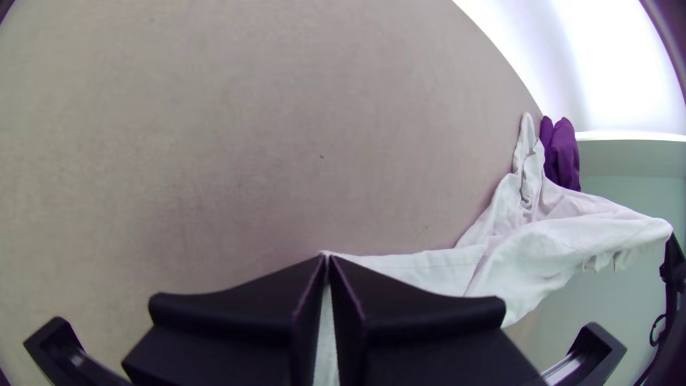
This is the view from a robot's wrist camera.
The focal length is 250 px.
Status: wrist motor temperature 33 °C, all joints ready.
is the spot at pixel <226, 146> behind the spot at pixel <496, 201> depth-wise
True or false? false
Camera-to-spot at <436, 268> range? about 16.6 cm
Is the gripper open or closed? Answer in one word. Closed
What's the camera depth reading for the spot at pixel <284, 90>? about 11.9 cm
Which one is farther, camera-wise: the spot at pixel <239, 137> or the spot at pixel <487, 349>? the spot at pixel <239, 137>
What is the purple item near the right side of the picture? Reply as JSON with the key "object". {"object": "folded cloth"}
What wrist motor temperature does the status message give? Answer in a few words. 33 °C
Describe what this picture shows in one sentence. A black gripper is at a piece of white fabric lying on a plain beige surface, with a purple folded cloth near the edge.
